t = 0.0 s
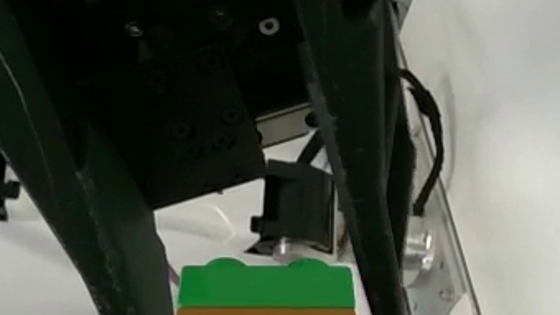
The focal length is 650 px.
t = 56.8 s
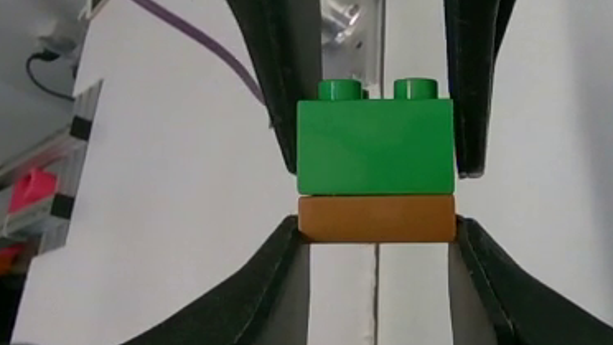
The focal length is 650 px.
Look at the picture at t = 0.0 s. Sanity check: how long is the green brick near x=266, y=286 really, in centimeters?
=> 3.1 centimeters.
